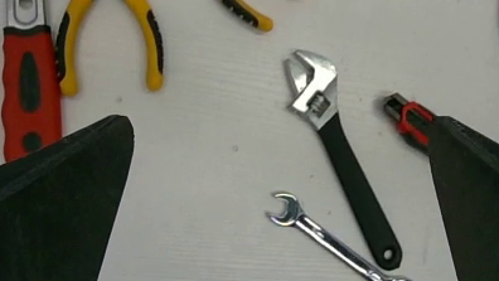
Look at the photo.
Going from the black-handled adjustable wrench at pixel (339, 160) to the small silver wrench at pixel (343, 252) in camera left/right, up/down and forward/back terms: 0.1 inches to the right, 2.8 inches down and 0.2 inches back.
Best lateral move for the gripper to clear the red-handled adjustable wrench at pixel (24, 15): right.
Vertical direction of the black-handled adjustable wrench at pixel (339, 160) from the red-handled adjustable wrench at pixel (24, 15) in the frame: down
